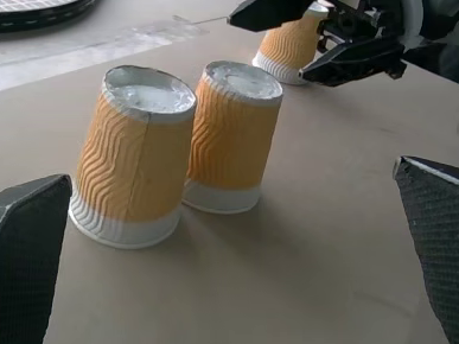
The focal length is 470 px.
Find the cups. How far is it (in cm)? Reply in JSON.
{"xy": [134, 155], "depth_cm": 24.4}
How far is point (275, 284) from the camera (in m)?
0.272
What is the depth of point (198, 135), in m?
0.298
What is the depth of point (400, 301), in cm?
28.6
